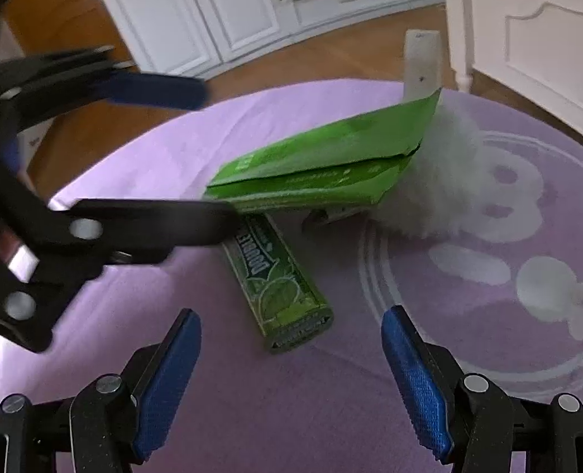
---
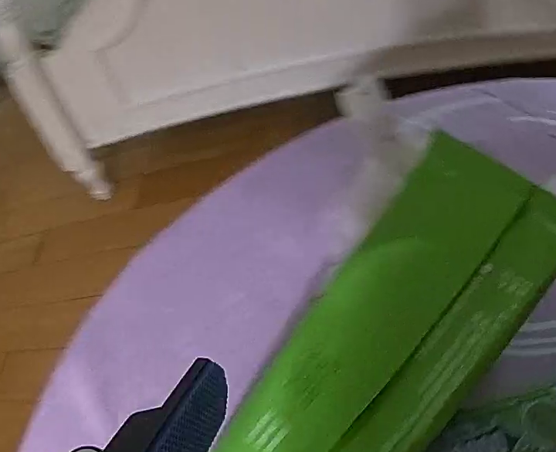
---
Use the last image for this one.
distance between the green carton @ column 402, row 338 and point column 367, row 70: 98 cm
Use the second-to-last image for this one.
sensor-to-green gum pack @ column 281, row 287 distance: 15 cm
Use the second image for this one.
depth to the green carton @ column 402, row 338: 12 cm
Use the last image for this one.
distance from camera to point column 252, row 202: 23 cm
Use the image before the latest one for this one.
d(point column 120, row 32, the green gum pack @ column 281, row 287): 197 cm
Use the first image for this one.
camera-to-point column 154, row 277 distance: 20 cm
